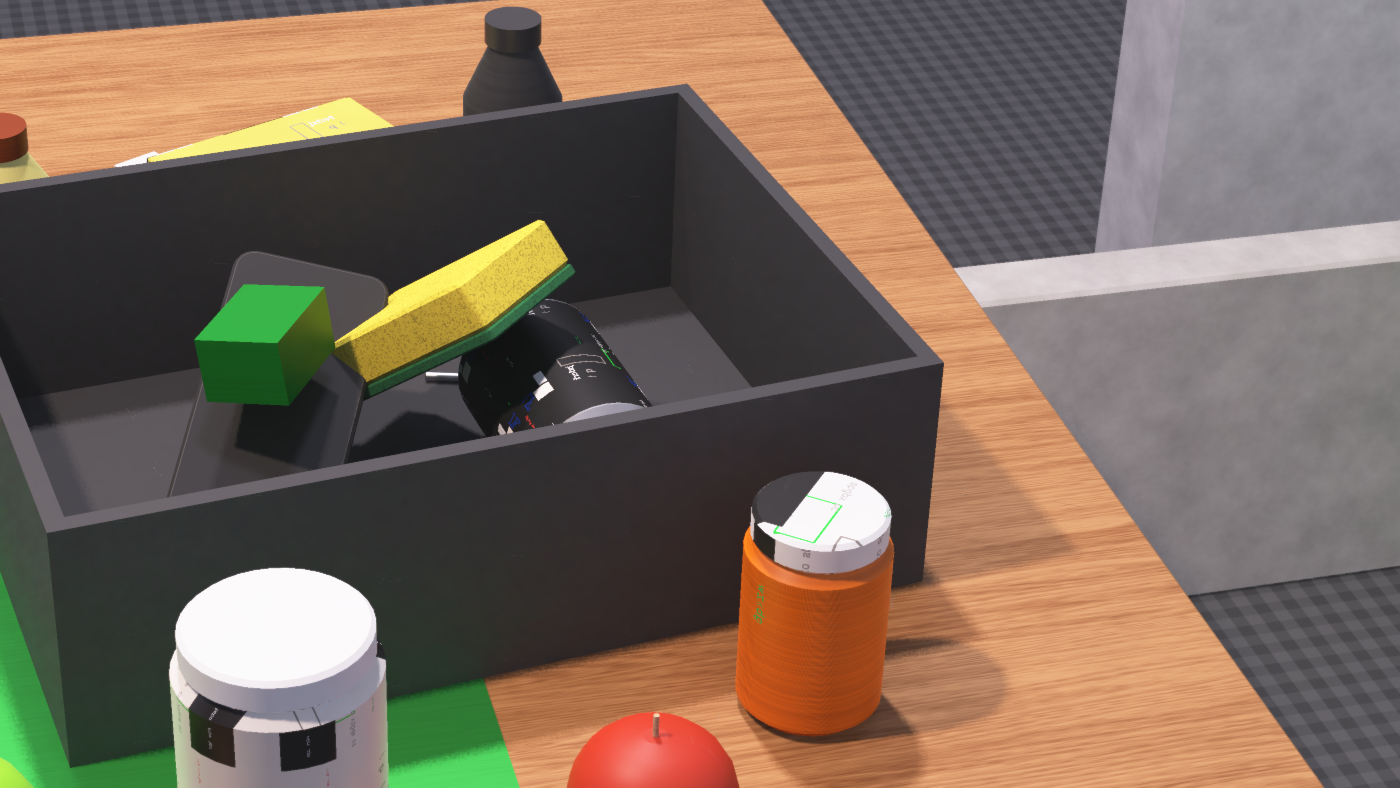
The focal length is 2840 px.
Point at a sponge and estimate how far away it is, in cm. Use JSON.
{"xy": [456, 309], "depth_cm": 130.0}
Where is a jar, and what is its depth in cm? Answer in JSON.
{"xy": [279, 685], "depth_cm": 104.1}
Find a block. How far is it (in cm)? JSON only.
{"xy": [265, 344], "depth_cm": 128.0}
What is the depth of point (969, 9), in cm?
403.4
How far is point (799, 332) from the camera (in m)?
1.396
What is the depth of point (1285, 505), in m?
2.807
